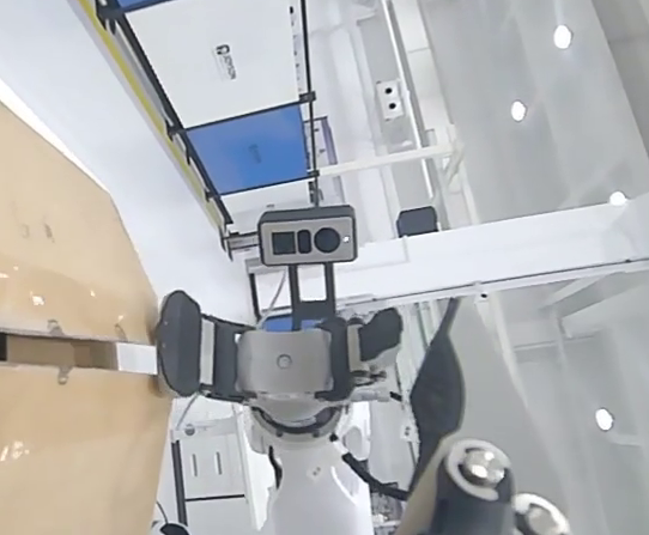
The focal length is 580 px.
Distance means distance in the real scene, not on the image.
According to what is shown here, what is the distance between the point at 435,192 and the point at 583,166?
132.3 cm

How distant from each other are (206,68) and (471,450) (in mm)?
3750

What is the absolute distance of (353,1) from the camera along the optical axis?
616.9 cm

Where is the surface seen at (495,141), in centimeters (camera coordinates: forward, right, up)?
(650.2, 168.8, 128.5)

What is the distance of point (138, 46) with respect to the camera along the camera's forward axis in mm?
3237

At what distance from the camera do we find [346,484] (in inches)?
17.51

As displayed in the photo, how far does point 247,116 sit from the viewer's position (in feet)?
13.292

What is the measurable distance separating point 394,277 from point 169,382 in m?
5.258

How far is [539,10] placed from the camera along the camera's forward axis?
19.499 feet

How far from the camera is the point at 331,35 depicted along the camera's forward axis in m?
6.140

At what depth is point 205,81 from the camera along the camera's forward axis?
3.672m

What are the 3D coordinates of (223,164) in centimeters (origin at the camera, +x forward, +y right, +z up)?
(462.8, -79.3, 84.0)

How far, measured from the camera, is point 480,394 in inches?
4.23

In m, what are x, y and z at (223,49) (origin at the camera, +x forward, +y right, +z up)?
(3.416, -0.585, 1.313)

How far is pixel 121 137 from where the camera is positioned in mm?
3024
